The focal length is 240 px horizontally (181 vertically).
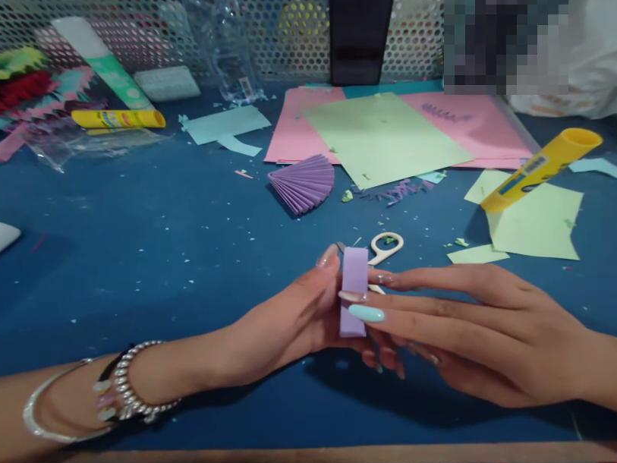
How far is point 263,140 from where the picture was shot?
13.04 inches

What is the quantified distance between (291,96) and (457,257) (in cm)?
38.5

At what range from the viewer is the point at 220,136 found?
1.112ft

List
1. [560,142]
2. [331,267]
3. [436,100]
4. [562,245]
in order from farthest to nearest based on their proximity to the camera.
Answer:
[436,100], [562,245], [560,142], [331,267]

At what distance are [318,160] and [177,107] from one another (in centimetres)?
27.1

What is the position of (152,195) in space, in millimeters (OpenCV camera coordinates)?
(-166, -49, 284)

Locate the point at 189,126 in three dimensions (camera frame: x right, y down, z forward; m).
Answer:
(-0.157, -0.186, 0.360)

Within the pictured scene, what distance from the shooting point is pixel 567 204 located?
0.22 metres

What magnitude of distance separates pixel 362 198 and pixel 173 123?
0.995ft

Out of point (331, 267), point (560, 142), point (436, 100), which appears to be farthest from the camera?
point (436, 100)

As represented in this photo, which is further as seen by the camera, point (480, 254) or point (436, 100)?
point (436, 100)

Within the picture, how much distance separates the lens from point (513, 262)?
0.19m

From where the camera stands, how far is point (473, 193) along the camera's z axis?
24.5cm

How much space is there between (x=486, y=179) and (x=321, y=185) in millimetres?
188

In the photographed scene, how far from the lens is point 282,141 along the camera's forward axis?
0.32m

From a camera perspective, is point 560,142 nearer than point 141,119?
Yes

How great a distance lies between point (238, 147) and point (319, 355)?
1.041 ft

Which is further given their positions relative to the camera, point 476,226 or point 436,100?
point 436,100

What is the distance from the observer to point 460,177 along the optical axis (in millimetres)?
261

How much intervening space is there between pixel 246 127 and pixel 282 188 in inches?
6.46

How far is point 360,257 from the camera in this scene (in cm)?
14.4

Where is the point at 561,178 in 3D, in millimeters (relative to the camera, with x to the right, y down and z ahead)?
(292, -81, 250)

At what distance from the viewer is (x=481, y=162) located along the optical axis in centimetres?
26.8
